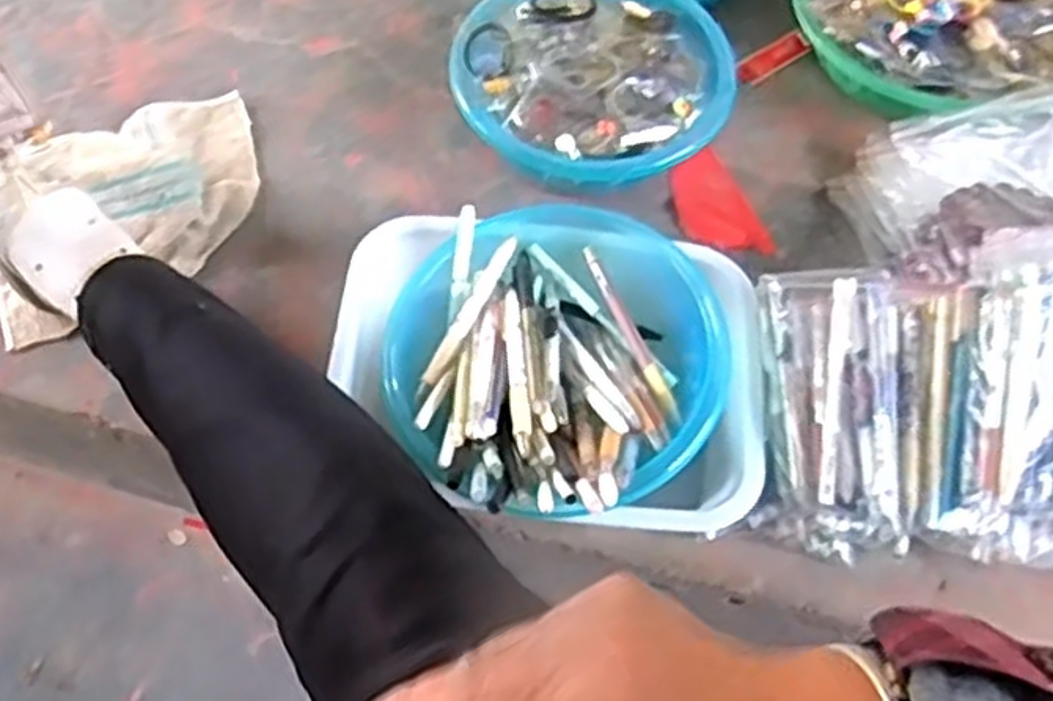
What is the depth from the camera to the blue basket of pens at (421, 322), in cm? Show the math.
Edges: (367, 349), (730, 349)
Actual span parallel to the image plane ≈ 24.4 cm
Apparent span = 730 - 367 = 363 px
Focal length ≈ 980 px
Depth = focal length * actual span / apparent span = 980 * 24.4 / 363 = 65.9 cm
